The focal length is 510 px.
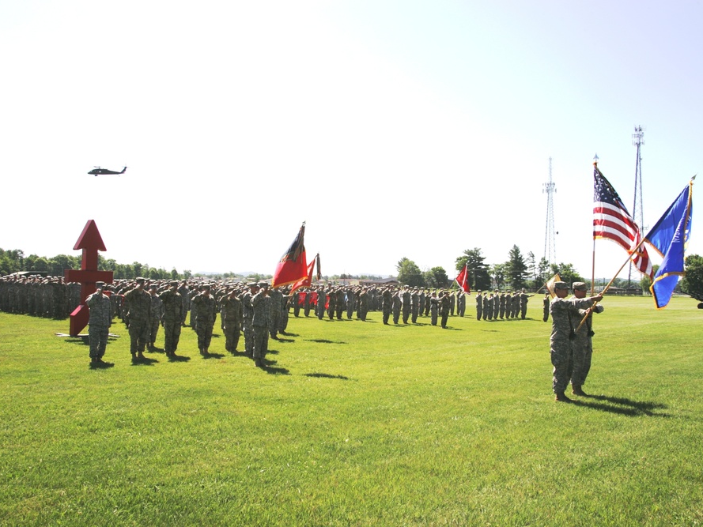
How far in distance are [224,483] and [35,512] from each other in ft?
5.46

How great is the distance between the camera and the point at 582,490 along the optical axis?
5.17 m

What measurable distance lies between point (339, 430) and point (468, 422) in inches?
75.4

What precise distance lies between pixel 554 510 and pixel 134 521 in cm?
381

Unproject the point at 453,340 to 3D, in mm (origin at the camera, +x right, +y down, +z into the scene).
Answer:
(3926, 2990, 19573)

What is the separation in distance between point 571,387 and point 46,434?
8940 millimetres

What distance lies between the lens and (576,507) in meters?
4.82

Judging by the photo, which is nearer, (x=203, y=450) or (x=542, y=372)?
(x=203, y=450)

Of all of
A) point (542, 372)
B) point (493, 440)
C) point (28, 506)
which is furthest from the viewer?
point (542, 372)

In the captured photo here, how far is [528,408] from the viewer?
27.2 ft

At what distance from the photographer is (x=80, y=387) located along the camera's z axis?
31.3 feet

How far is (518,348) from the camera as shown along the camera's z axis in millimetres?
16739

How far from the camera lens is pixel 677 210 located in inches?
346

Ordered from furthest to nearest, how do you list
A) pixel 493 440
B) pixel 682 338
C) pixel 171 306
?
pixel 682 338
pixel 171 306
pixel 493 440

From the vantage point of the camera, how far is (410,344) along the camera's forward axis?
17.9 metres

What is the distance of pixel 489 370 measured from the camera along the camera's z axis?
1206cm

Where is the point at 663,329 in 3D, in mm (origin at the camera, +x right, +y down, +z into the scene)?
(14434, 3045, 23386)

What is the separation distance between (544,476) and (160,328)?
64.2ft

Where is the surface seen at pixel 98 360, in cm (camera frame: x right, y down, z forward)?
(-612, 236, 1243)

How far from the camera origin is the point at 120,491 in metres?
5.03

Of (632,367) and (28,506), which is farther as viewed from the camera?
(632,367)

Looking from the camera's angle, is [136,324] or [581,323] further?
[136,324]

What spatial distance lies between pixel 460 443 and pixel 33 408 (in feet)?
21.2
